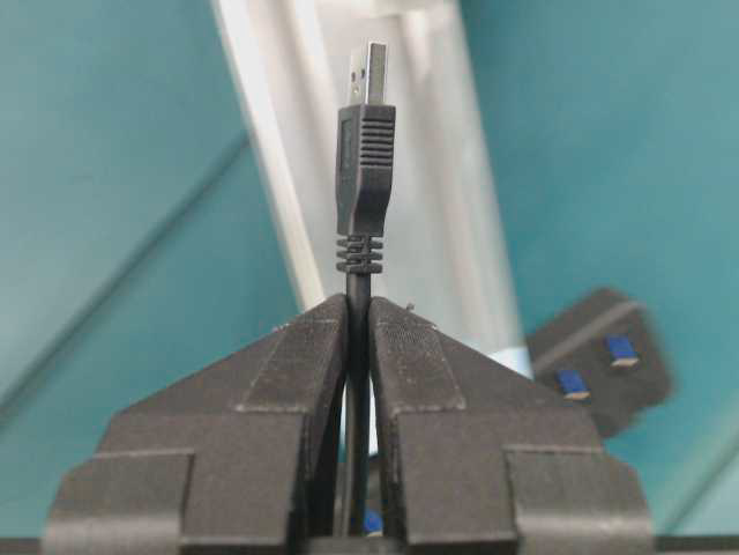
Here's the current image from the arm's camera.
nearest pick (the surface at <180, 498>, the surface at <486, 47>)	the surface at <180, 498>
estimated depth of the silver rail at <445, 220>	249 millimeters
